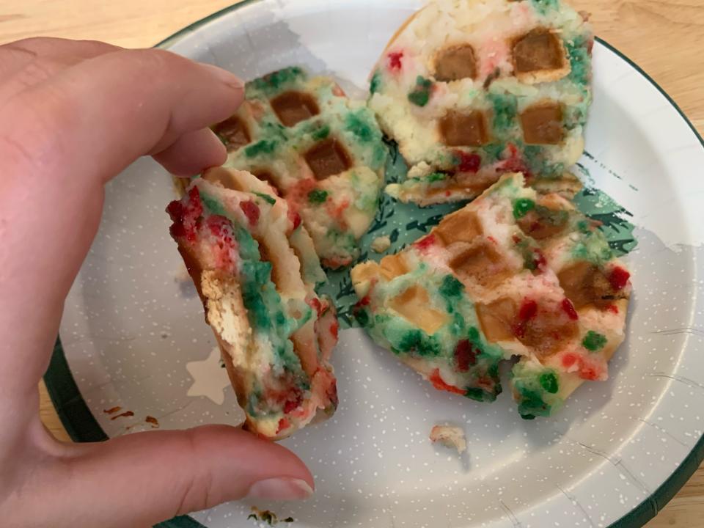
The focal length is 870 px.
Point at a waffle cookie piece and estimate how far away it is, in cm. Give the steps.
Location: (501, 298)
Endpoints: (358, 303), (629, 294)
Span in pixels = sqrt((629 - 358)^2 + (303 - 294)^2) = 271 px
Actual span: about 7.8 cm
Distance from the camera = focal length * actual span / span in pixels = 870 * 7.8 / 271 = 25.0 cm
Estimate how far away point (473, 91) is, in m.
0.27
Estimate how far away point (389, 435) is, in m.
0.25
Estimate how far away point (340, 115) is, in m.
0.28
